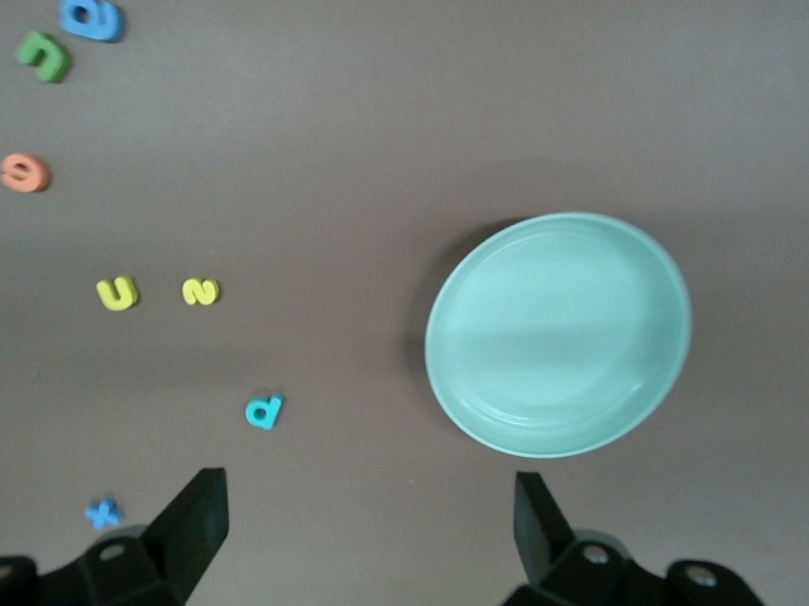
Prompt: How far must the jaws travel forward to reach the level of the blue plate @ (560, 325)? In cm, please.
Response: About 21.9 cm.

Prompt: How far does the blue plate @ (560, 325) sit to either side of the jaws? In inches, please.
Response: 5.2 in right.

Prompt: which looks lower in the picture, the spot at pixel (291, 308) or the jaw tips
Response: The jaw tips.

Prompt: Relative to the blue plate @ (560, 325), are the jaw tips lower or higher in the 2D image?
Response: Lower.

